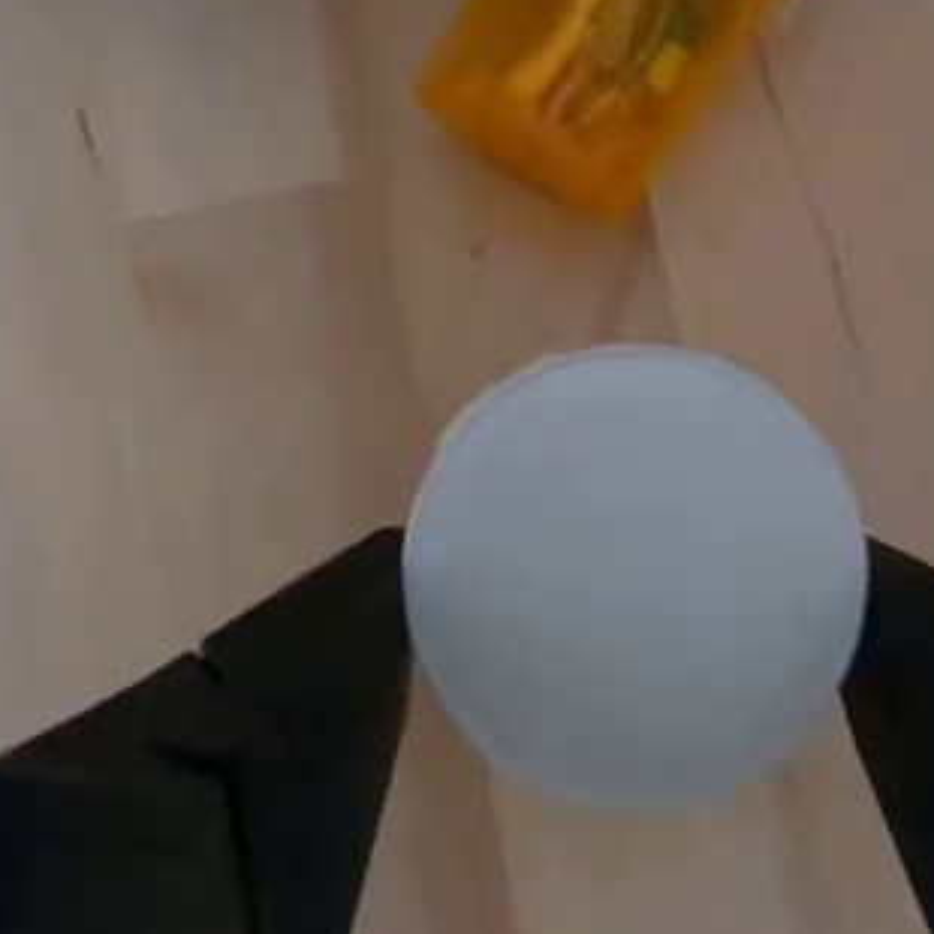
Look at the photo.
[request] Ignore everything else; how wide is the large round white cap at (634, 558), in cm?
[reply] 4.4 cm
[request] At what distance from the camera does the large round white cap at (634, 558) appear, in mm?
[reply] 93 mm
